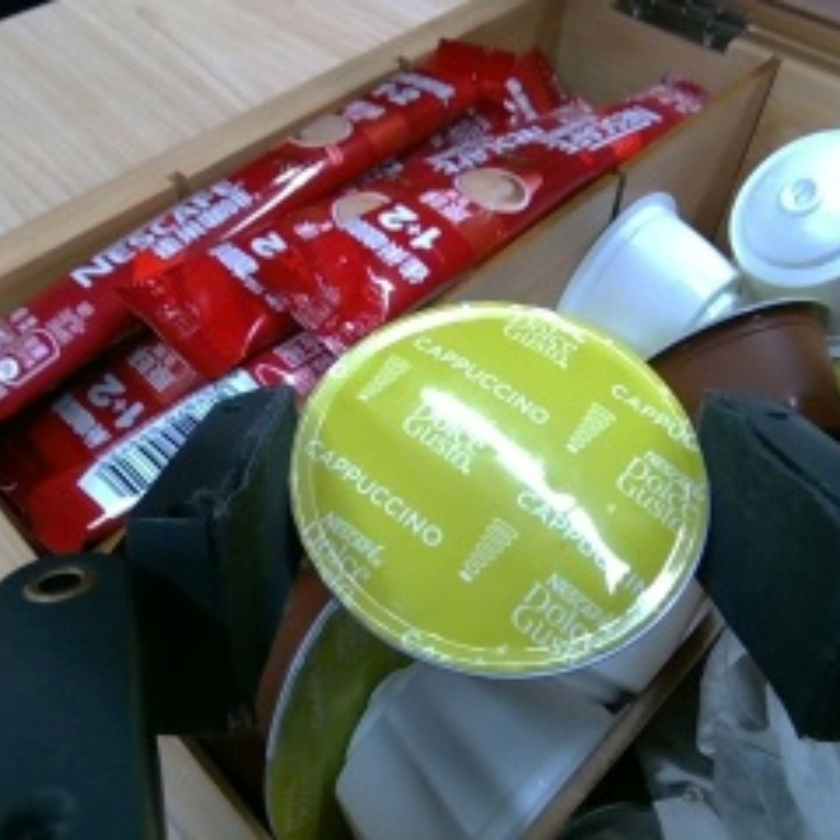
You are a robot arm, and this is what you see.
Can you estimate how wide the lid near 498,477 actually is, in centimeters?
4.6 centimeters
